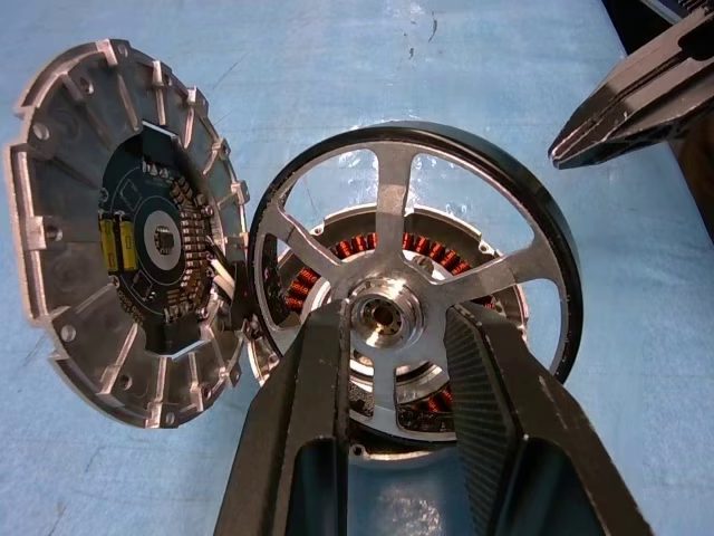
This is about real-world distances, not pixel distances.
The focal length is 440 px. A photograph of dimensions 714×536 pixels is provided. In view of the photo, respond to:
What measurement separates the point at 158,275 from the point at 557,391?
96 millimetres

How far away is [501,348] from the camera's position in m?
0.077

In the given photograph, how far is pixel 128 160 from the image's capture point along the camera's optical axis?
106mm

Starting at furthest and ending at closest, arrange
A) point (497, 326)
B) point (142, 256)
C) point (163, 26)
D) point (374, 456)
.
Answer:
point (163, 26) > point (374, 456) > point (142, 256) > point (497, 326)

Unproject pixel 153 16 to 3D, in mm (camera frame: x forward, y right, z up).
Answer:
(360, -169, 212)

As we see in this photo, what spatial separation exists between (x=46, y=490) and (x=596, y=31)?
401 millimetres

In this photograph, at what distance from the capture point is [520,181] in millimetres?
92

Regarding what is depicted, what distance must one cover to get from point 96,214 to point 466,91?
0.241 meters

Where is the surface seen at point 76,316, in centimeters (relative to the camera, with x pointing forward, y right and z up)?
(8.1, -5.2, -0.8)

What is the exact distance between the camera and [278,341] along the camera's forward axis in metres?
0.141

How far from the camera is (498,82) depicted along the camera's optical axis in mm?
276

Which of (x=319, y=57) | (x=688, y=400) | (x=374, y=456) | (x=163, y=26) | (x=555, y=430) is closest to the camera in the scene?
(x=555, y=430)

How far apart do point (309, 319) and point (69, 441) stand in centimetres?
14.0

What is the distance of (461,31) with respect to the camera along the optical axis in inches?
12.32

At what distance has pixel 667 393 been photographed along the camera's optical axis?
0.527 ft

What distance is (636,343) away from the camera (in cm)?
17.2

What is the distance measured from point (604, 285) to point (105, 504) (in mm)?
212

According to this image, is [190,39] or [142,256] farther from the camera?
[190,39]

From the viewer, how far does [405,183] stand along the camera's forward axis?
100mm

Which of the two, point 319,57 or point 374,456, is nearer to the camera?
point 374,456

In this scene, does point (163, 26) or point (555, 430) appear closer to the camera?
point (555, 430)

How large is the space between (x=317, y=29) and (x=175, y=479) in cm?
31.1

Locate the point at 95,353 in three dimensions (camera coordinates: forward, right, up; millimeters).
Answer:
(84, -50, -16)
